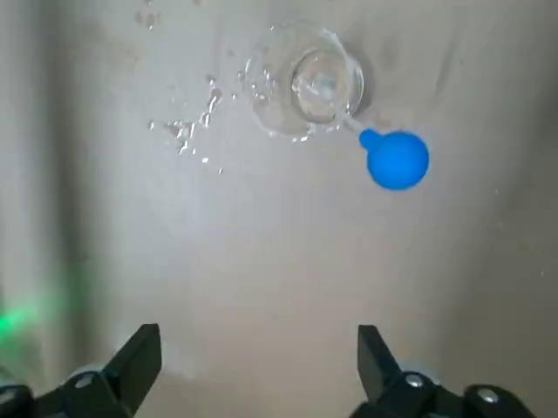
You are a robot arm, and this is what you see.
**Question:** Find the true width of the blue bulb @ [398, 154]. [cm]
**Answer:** Around 3.3 centimetres

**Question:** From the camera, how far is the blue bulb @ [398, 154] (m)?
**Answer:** Around 0.184 metres

